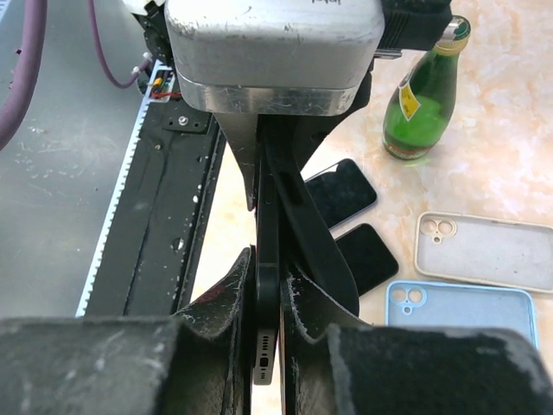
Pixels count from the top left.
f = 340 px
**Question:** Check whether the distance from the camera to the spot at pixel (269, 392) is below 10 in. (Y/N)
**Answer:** N

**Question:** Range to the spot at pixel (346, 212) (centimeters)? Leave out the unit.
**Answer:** 41.8

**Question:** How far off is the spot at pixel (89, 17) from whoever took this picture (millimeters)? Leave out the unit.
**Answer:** 592

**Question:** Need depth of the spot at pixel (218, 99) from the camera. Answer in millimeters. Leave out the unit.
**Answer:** 79

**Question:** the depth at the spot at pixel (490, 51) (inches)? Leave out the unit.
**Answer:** 18.1

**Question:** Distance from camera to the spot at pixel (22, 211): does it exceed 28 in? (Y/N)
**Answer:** N

